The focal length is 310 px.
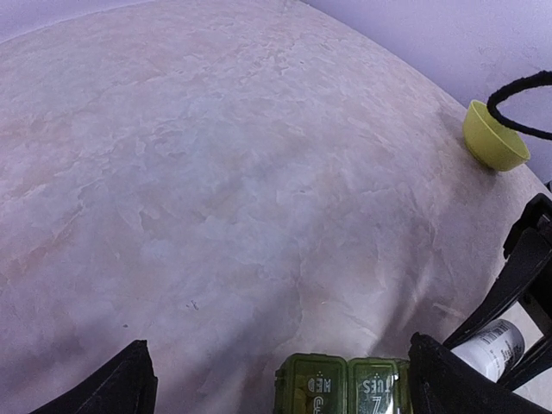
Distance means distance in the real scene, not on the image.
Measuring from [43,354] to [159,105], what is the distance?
0.197 m

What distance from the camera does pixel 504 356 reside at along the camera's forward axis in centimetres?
10.7

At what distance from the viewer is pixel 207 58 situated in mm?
292

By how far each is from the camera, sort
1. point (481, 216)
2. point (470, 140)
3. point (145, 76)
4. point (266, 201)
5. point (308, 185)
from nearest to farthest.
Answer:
point (266, 201)
point (308, 185)
point (145, 76)
point (481, 216)
point (470, 140)

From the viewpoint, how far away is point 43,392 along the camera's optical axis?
0.094 metres

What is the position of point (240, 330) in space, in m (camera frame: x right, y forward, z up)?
(-0.019, 0.145, -0.062)

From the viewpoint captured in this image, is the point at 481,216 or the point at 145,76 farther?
the point at 481,216

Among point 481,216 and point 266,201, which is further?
point 481,216

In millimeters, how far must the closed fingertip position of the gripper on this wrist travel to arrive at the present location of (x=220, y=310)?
62

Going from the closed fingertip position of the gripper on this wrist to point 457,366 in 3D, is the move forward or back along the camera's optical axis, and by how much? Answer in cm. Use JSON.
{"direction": "back", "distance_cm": 2.7}

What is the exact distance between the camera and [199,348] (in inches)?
5.25

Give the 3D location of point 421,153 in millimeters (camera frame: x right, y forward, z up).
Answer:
(155, 299, 57)

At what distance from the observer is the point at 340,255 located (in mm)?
190

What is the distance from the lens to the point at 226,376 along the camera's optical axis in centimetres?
12.9

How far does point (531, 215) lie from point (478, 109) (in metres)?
0.289

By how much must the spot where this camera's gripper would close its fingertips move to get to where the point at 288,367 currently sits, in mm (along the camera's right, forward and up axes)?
(4, 25, -18)

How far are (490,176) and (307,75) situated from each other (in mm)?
269

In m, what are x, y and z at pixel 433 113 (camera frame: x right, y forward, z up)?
(0.223, 0.383, 0.134)

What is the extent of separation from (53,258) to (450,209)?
12.34 inches

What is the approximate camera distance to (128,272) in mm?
145

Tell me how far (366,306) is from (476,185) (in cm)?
23.9

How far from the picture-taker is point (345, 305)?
16.9 cm

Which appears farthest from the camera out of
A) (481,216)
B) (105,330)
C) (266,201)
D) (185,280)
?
(481,216)

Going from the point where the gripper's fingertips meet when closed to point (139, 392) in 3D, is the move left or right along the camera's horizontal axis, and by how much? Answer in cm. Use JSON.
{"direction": "left", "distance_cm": 4.8}

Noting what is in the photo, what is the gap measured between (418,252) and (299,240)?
9.7 cm

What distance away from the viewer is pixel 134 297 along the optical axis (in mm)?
138

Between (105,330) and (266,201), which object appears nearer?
(105,330)
